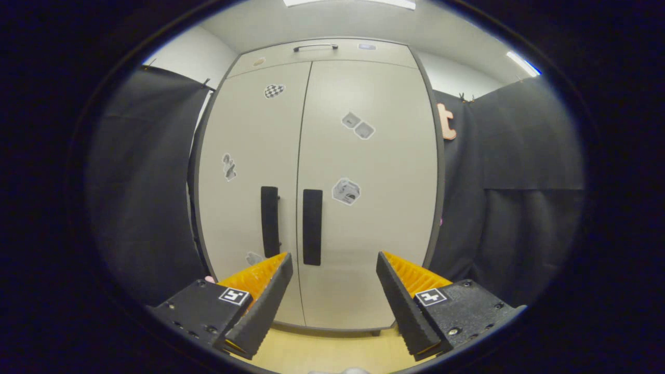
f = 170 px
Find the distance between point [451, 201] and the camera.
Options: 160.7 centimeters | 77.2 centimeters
77.2 centimeters
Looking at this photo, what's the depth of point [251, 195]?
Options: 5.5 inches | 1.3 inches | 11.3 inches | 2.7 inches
11.3 inches
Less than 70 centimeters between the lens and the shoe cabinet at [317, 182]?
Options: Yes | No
Yes
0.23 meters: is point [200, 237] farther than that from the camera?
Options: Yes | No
Yes
